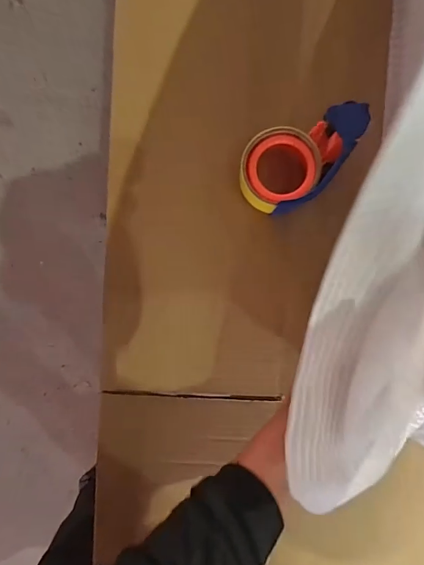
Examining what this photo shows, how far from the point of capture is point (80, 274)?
2.807 ft

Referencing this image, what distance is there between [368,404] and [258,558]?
0.149 metres

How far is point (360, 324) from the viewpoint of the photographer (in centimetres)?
33.0

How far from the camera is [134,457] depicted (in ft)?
1.470

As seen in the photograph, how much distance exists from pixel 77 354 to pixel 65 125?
50.6 cm

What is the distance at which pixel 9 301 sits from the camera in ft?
2.646

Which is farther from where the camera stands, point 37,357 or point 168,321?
point 37,357

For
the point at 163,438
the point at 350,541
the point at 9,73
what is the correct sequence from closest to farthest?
the point at 163,438, the point at 350,541, the point at 9,73

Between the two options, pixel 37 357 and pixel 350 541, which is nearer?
pixel 350 541

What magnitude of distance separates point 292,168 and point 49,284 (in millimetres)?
603

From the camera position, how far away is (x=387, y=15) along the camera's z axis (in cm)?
44.3

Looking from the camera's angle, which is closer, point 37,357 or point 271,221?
point 271,221

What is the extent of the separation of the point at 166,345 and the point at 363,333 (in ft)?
0.719

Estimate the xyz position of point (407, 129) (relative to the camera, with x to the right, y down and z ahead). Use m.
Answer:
(0.140, -0.110, 0.277)

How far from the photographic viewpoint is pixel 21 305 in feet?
2.675

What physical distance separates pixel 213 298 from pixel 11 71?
0.678 meters

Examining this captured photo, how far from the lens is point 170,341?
450 mm

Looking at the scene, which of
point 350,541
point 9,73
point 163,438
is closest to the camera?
point 163,438

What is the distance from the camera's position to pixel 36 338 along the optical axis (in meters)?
0.821

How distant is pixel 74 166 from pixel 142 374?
0.539 meters

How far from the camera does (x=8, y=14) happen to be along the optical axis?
0.763 meters

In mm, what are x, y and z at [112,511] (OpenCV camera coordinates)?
(-117, 269, 452)

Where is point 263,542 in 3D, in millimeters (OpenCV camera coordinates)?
(40, 204, 301)
